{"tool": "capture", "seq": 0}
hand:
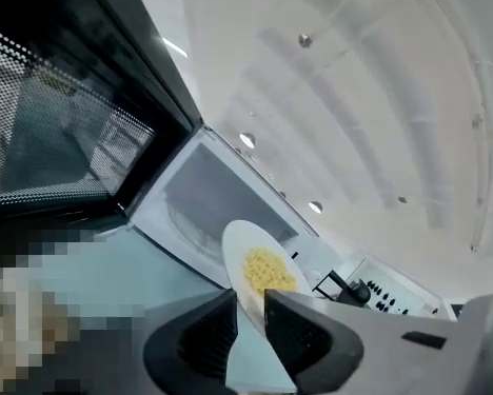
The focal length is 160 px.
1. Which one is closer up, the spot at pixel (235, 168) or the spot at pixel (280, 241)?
In this photo, of the spot at pixel (235, 168) and the spot at pixel (280, 241), the one closer to the camera is the spot at pixel (235, 168).
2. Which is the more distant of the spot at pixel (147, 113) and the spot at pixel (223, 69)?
Comparing how far the spot at pixel (147, 113) and the spot at pixel (223, 69) are from the camera, the farther is the spot at pixel (223, 69).
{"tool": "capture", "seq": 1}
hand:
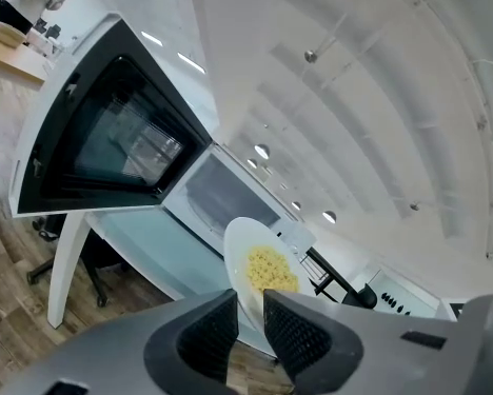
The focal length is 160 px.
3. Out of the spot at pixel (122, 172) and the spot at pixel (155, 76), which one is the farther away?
Ranking the spot at pixel (122, 172) and the spot at pixel (155, 76) by depth, the farther comes out as the spot at pixel (122, 172).
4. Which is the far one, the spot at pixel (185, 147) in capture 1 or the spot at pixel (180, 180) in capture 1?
Depth comparison of the spot at pixel (185, 147) in capture 1 and the spot at pixel (180, 180) in capture 1: the farther is the spot at pixel (180, 180) in capture 1.
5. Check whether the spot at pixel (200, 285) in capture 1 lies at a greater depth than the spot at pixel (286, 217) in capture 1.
No
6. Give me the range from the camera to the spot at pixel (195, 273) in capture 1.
The spot at pixel (195, 273) in capture 1 has a depth from the camera of 33.1 cm.
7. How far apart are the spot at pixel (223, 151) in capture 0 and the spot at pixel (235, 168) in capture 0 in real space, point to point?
The Euclidean distance from the spot at pixel (223, 151) in capture 0 to the spot at pixel (235, 168) in capture 0 measures 4.0 cm.
